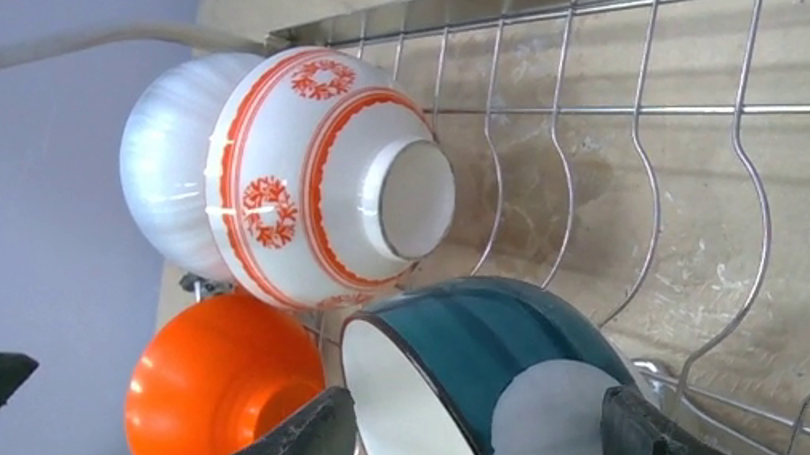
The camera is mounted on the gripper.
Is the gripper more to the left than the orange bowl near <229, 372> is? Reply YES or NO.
NO
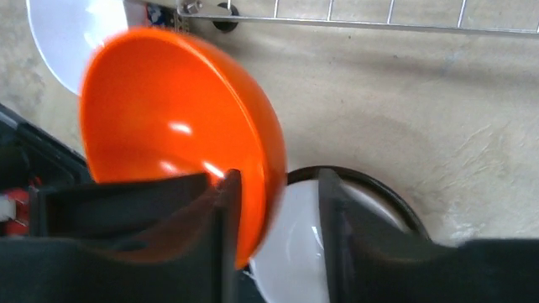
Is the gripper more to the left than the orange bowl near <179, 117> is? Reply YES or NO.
NO
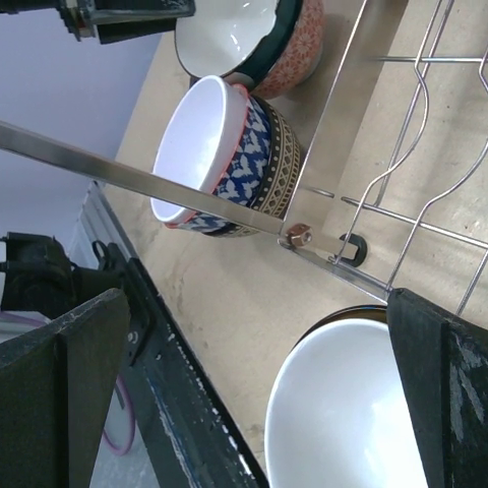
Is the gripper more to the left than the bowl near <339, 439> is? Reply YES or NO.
YES
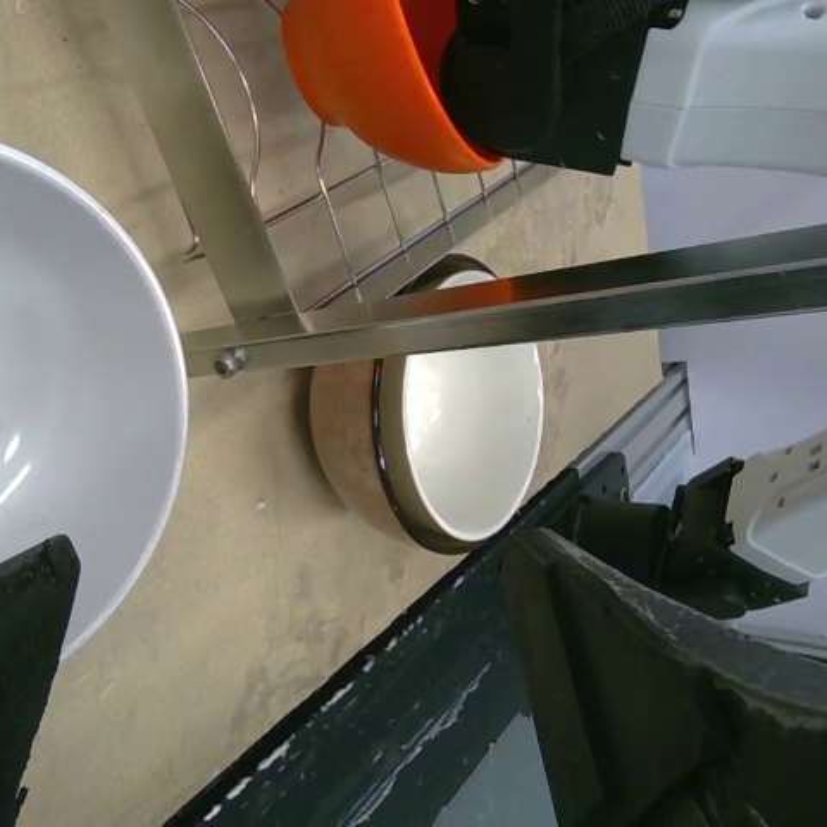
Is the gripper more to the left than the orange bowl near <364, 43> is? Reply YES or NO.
YES
